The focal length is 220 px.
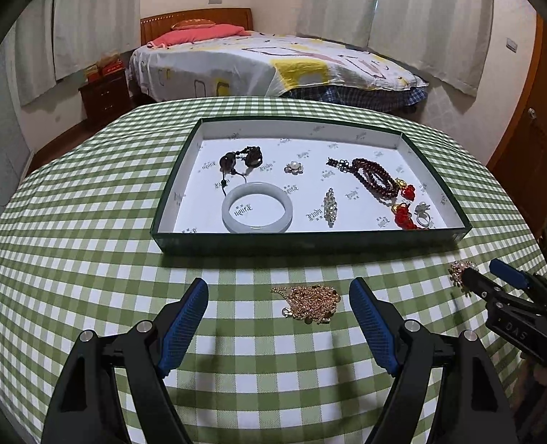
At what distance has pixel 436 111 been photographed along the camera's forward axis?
1186 mm

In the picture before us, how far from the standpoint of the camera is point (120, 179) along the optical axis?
0.25 m

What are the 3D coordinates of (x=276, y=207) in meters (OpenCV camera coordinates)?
(0.003, -0.015, 0.225)

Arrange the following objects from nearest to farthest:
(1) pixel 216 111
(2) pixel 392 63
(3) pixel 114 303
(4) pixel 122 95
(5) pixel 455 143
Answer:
(3) pixel 114 303 < (1) pixel 216 111 < (5) pixel 455 143 < (2) pixel 392 63 < (4) pixel 122 95

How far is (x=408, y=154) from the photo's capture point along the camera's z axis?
29.8cm

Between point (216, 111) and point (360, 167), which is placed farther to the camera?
point (216, 111)

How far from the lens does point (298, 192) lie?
241 mm

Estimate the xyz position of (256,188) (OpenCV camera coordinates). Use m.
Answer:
(-0.019, -0.035, 0.233)

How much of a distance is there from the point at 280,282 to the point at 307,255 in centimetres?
3.6

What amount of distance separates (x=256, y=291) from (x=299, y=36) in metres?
2.39

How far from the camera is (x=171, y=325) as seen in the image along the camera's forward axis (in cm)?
7.5

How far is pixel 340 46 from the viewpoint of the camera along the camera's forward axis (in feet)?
4.30

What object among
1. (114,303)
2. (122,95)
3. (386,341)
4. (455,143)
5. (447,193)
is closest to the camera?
(386,341)

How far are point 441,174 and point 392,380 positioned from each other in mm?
346

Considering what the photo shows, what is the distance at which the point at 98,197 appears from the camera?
22.5 centimetres

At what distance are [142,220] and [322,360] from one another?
0.702 ft

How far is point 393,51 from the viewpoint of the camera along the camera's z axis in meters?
1.10

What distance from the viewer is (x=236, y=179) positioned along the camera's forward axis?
250 mm

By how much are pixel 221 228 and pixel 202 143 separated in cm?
16.5

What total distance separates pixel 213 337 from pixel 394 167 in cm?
31.8

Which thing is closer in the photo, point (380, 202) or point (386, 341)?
point (386, 341)

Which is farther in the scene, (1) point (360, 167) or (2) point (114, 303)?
(1) point (360, 167)

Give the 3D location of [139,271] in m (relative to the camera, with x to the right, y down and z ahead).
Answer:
(-0.120, 0.044, 0.169)
